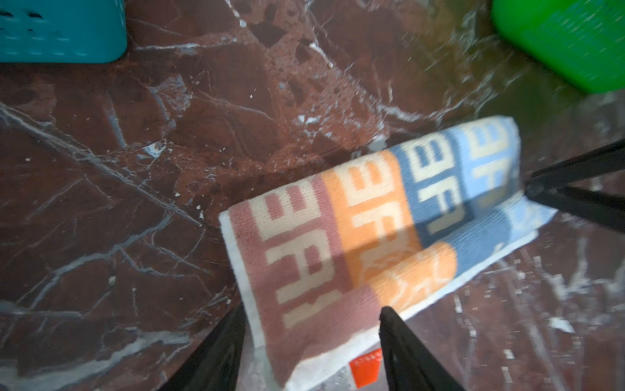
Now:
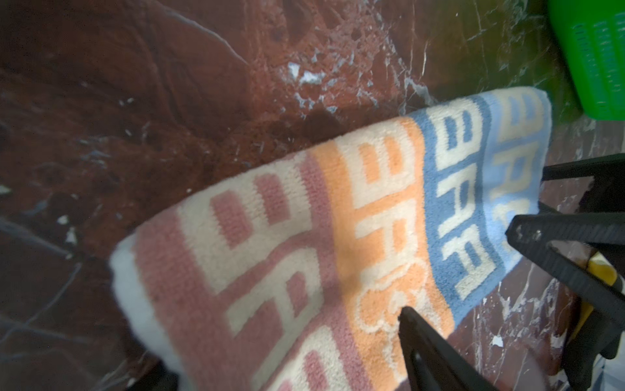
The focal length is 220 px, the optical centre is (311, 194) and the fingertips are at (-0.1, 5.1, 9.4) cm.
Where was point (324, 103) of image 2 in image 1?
[322, 131]
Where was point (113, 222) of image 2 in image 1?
[218, 208]
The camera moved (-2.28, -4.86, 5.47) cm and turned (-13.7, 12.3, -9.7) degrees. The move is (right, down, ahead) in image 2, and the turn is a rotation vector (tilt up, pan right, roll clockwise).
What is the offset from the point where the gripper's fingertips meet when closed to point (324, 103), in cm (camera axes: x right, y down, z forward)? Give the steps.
Same point in image 1: (322, 131)
Lens distortion: small
Corrected for the turn = (322, 131) rotated by (13.7, -12.3, 9.7) degrees = (290, 67)
Parallax in y = 67 - 103 = -36 px
Pixels from centre = 67 - 194 = -127 px
Depth = (focal length * move down - pixels from centre * move ahead) / parallax = (220 * (-4.86) - (-127) * 5.47) / (-36) = (-1069.2 - (-694.69)) / (-36) = -374.51 / (-36) = 10.4 cm
Right of the camera ~ 0.6 cm
Down from the camera ~ -4.0 cm
Offset = (right, down, depth) - fingertips = (0.6, -4.0, 10.4) - (-0.1, 5.1, 9.4) = (0.7, -9.1, 1.0) cm
Between the fingers? no
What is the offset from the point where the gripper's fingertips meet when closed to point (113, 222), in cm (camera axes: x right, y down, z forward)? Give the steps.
Same point in image 1: (218, 208)
Lens distortion: small
Corrected for the turn = (218, 208) rotated by (13.7, -12.3, 9.7) degrees = (156, 130)
Parallax in y = 130 - 222 = -92 px
Pixels from centre = 130 - 194 = -64 px
Depth = (focal length * move down - pixels from centre * move ahead) / parallax = (220 * (-4.86) - (-64) * 5.47) / (-92) = (-1069.2 - (-350.08)) / (-92) = -719.12 / (-92) = 7.8 cm
Right of the camera = (x - centre x) * depth / focal length = (113 - 311) * 7.8 / 220 = -7.0 cm
Down from the camera = (y - centre y) * depth / focal length = (222 - 194) * 7.8 / 220 = 1.0 cm
Offset = (right, down, depth) - fingertips = (-7.0, 1.0, 7.8) - (-0.1, 5.1, 9.4) = (-6.9, -4.1, -1.6) cm
Between the fingers? no
